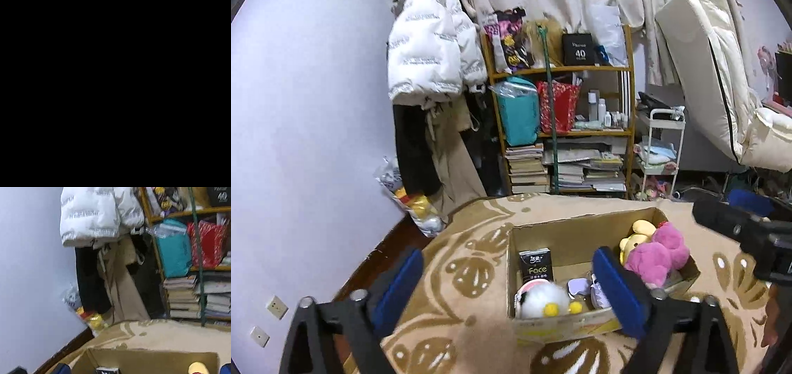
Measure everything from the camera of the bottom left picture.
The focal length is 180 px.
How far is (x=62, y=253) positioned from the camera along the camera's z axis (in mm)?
1265

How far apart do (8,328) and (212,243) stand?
129.4cm

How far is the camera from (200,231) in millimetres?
850

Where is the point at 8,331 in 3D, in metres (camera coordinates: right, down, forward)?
(-0.699, 0.287, 0.979)

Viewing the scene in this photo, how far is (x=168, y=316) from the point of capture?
117.5cm

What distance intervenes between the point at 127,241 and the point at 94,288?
0.362 meters

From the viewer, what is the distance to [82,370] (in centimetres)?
30.8

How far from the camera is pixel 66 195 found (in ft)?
2.749

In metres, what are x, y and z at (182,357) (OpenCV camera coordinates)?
(0.103, 0.119, 0.247)

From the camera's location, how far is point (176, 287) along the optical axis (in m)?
1.048

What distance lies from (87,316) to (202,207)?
99.0 centimetres

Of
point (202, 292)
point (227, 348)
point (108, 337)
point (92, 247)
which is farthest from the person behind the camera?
point (92, 247)

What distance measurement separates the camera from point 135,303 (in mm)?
1170

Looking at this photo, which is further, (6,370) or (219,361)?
(6,370)

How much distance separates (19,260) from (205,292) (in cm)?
117.2

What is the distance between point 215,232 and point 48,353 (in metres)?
1.315

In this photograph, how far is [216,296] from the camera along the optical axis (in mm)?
940

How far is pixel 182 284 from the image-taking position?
101.1cm

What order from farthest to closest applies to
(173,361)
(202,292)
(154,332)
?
(202,292) > (154,332) > (173,361)

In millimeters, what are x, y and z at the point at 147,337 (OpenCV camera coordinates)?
(92, 166, 504)

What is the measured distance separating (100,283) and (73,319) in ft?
1.322

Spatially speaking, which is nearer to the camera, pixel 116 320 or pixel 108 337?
pixel 108 337

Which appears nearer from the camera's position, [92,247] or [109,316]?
[92,247]
